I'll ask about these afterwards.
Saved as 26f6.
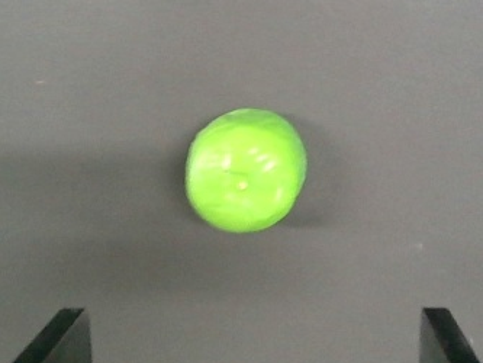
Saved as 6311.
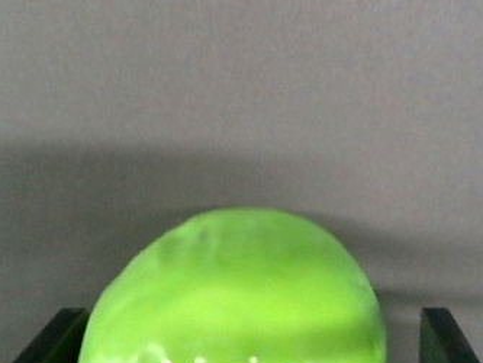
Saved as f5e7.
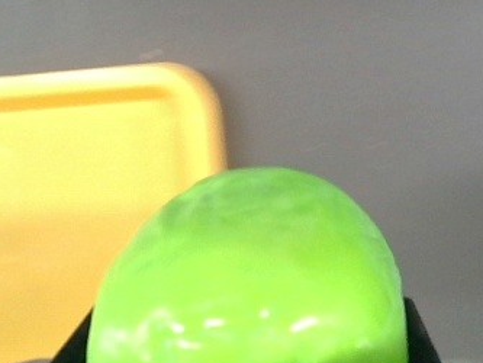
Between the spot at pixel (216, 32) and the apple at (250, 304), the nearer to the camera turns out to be the apple at (250, 304).
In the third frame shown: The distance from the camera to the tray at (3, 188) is forty-two centimetres.
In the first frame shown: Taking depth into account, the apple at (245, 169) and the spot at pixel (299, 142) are five centimetres apart.
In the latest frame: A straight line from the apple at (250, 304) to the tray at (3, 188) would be thirty-six centimetres long.
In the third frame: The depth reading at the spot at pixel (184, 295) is eleven centimetres.
